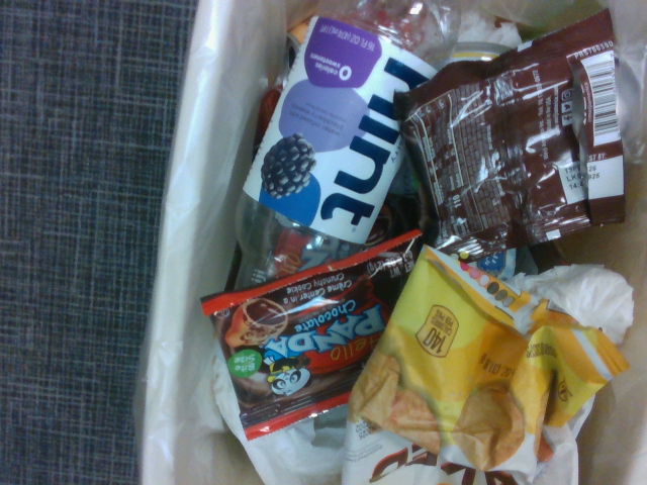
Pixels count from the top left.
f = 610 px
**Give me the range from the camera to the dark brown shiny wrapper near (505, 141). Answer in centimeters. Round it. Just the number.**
23

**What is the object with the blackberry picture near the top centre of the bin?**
It is a clear plastic Hint drink bottle.

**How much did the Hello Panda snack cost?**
I can't tell its price from the photo.

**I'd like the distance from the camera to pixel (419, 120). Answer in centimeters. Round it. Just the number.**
23

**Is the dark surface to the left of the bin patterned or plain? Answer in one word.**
Patterned

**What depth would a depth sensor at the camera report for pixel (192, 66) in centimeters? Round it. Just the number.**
20

